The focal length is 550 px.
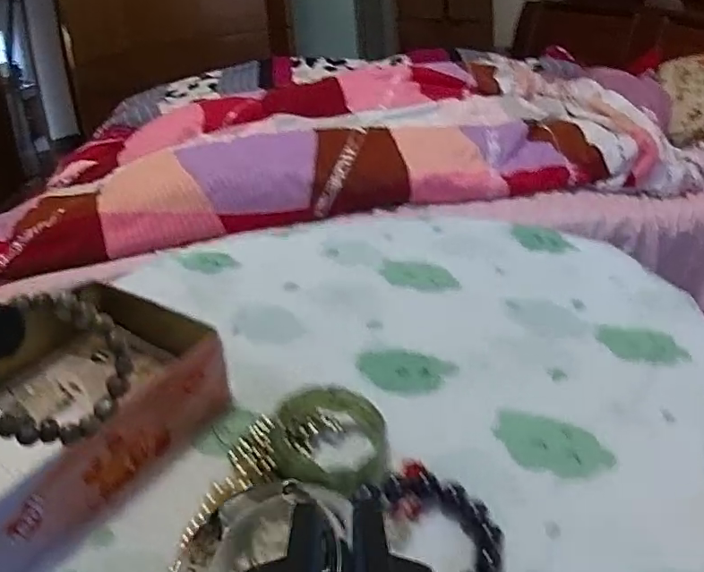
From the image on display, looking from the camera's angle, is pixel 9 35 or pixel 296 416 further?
pixel 9 35

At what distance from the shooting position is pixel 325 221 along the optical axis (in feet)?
3.191

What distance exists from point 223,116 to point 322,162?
334mm

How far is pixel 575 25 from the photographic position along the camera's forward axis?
2137 mm

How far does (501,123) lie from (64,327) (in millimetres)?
1020

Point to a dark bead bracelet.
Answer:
(462, 538)

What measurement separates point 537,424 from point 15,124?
4.371m

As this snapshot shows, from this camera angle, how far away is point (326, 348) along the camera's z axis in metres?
0.368

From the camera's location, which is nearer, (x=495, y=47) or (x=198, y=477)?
(x=198, y=477)

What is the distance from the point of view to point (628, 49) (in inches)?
70.17

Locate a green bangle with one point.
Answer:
(332, 436)

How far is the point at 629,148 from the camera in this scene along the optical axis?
1.082m

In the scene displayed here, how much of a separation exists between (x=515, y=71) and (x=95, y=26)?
2475 millimetres

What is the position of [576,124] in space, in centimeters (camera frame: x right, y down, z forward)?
(52.8, -39.9, 119.4)

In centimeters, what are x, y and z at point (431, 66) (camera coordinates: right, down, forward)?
(21.5, -60.2, 140.3)

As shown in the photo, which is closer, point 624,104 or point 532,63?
point 624,104

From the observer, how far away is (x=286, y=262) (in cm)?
47.8

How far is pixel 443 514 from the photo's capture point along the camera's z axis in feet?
0.784

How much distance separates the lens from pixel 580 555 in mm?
207

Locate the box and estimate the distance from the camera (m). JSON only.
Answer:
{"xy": [132, 474], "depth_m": 0.266}
